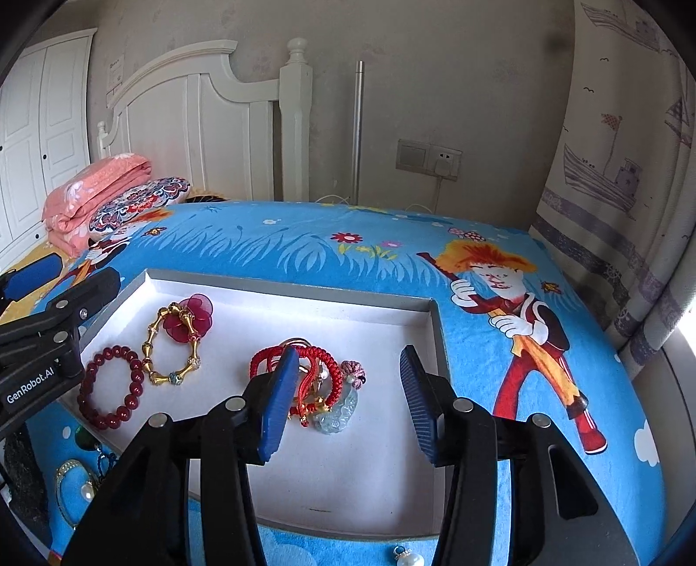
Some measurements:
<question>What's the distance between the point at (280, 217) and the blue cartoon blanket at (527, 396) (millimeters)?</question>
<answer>It's about 399 millimeters.</answer>
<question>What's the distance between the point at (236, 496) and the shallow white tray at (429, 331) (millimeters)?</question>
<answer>It's about 183 millimeters.</answer>
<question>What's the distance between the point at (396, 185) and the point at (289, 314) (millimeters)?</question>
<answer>It's about 615 millimeters.</answer>
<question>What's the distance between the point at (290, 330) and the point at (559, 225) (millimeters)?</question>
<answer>It's about 487 millimeters.</answer>
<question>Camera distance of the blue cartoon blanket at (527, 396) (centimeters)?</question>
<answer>About 16.4 centimeters from the camera.</answer>
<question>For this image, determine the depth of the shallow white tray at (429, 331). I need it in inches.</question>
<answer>I'd say 7.9 inches.</answer>
